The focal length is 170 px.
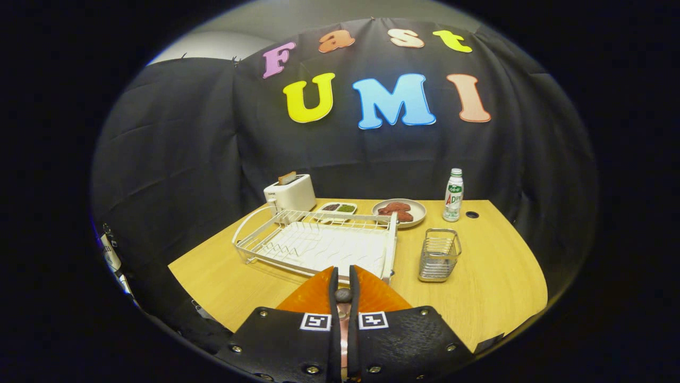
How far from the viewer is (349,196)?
848 millimetres

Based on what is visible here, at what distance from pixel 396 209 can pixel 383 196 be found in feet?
0.567

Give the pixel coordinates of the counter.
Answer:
(494, 282)

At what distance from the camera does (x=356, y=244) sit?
1.486 feet

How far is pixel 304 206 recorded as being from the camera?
690 millimetres

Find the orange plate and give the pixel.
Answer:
(372, 292)

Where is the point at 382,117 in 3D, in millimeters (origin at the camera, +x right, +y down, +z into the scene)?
(164, -396, 659)

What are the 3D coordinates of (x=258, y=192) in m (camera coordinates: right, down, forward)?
(-0.523, -0.043, 0.976)

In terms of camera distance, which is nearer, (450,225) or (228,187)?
(450,225)

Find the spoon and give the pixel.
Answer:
(343,293)

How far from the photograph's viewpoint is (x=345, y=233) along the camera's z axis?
517mm

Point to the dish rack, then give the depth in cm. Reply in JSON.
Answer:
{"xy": [319, 242], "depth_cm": 48.2}

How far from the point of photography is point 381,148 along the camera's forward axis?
2.336 ft

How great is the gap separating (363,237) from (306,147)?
1.954 ft

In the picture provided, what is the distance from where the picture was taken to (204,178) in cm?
69.6

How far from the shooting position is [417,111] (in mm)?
595

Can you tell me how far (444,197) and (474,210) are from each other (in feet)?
0.572

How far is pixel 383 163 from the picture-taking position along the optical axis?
0.732 m

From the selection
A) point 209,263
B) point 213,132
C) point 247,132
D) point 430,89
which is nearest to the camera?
point 209,263

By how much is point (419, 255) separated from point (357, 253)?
0.157 metres
